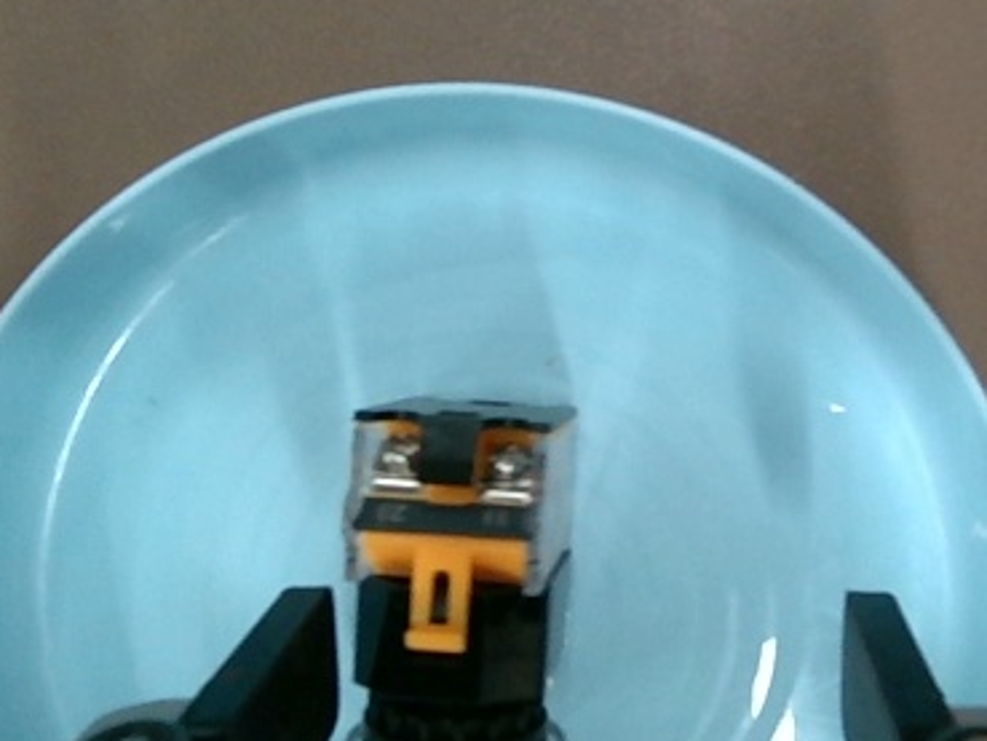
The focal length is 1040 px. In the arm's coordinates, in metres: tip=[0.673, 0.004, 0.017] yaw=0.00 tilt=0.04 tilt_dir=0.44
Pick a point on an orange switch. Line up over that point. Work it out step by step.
Orange switch: pixel (456, 619)
Going straight down, the gripper lands at: (591, 614)
Error right in the image ≈ -0.019 m
Error up in the image ≈ 0.012 m
Image right, in the arm's axes = (cos(yaw), sin(yaw)) = (cos(0.00), sin(0.00)) = (1.000, 0.000)
Image up, in the arm's axes = (-sin(yaw), cos(yaw)) = (0.000, 1.000)
Move = error right × image right + error up × image up = -0.019 × (1.000, 0.000) + 0.012 × (0.000, 1.000) = (-0.019, 0.012) m
New position = tip + move = (0.673, 0.004) + (-0.019, 0.012) = (0.654, 0.016) m
Distance to move = √((-0.019)² + 0.012²) = 0.022 m
Lined up to begin with (within 0.02 m)? 0.022 ≥ 0.02, so no
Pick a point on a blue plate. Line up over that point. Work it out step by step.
Blue plate: pixel (164, 341)
Going straight down, the gripper lands at: (591, 614)
Error right in the image ≈ -0.072 m
Error up in the image ≈ 0.051 m
Image right, in the arm's axes = (cos(yaw), sin(yaw)) = (cos(0.00), sin(0.00)) = (1.000, 0.000)
Image up, in the arm's axes = (-sin(yaw), cos(yaw)) = (0.000, 1.000)
Move = error right × image right + error up × image up = -0.072 × (1.000, 0.000) + 0.051 × (0.000, 1.000) = (-0.072, 0.051) m
New position = tip + move = (0.673, 0.004) + (-0.072, 0.051) = (0.601, 0.055) m
Distance to move = √((-0.072)² + 0.051²) = 0.088 m
Lined up to begin with (within 0.02 m)? 0.088 ≥ 0.02, so no
